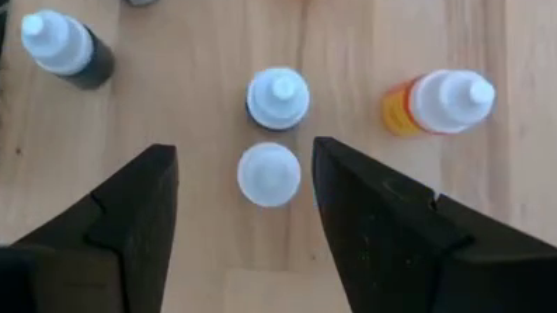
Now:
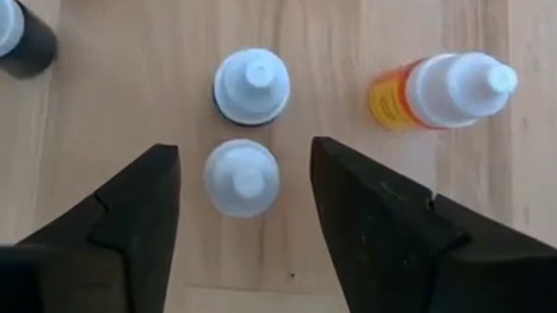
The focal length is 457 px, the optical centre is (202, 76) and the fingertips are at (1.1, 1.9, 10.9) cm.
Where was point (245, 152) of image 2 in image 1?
[271, 152]
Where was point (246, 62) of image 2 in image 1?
[272, 77]
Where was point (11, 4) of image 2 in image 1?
[83, 31]
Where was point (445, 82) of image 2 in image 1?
[438, 95]
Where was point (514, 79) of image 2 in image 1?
[493, 93]
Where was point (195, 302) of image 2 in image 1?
[232, 282]
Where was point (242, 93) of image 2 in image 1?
[269, 103]
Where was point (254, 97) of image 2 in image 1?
[279, 107]
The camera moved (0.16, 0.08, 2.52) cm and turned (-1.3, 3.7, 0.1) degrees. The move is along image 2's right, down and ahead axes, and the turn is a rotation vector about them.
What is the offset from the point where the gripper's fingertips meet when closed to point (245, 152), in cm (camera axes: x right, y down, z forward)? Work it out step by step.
Same point in image 1: (271, 152)
Lens distortion: small
With the camera's turn undone = (271, 152) rotated by (1.3, -3.7, -0.1) degrees = (241, 141)
Disparity in y = 141 - 152 = -11 px
Pixels from centre = 141 - 76 = 65 px
Depth = (focal length × move down - pixels from centre × move ahead) / disparity = (457 × 0.08 - 65 × 2.52) / (-11) = (36.56 - 163.8) / (-11) = -127.24 / (-11) = 11.6 cm
Right of the camera = (x - centre x) × depth / focal length = (245 - 202) × 11.6 / 457 = 1.1 cm
Down from the camera = (y - centre y) × depth / focal length = (152 - 76) × 11.6 / 457 = 1.9 cm
From the fingertips = (right, down, depth) - fingertips = (1.1, 1.9, 11.6) - (1.1, 1.9, 10.9) = (0.0, 0.0, 0.7) cm
Is that point where the fingertips would close? maybe
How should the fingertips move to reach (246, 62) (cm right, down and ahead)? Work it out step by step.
Same point in image 1: (272, 77)
Lens distortion: small
With the camera's turn undone = (272, 77) rotated by (1.3, -3.7, -0.1) degrees = (242, 67)
Disparity in y = 67 - 62 = 5 px, too small to triangulate
Estimated depth ≈ 9.5 cm
Right of the camera = (x - centre x) × depth / focal length = (246 - 202) × 9.5 / 457 = 0.9 cm
Down from the camera = (y - centre y) × depth / focal length = (62 - 76) × 9.5 / 457 = -0.3 cm
From the fingertips = (right, down, depth) - fingertips = (0.9, -0.3, 9.5) - (1.1, 1.9, 10.9) = (-0.2, -2.2, -1.4) cm
Is that point where the fingertips would close? no
